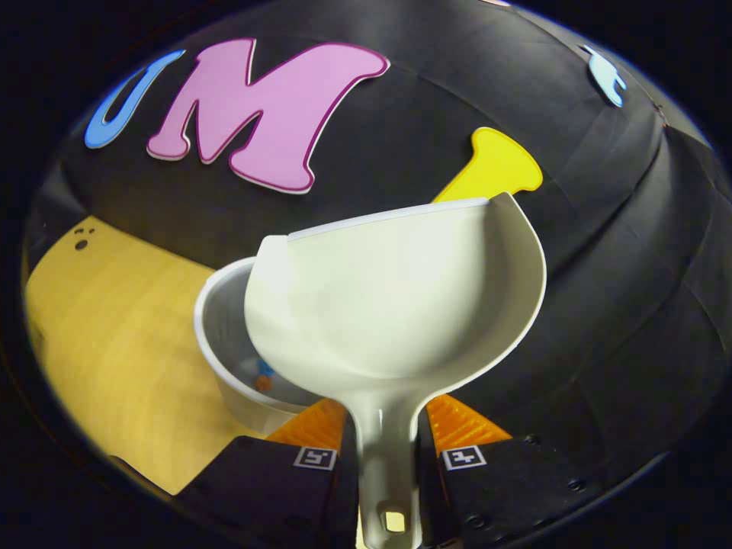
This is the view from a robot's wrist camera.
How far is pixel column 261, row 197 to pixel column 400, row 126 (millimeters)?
247 mm
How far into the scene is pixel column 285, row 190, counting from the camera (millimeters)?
345 mm
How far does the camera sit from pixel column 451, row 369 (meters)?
0.127 m
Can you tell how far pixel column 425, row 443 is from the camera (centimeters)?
7.3 cm
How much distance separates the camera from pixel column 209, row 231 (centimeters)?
39.7 cm
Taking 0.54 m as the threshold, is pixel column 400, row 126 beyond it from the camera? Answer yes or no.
no
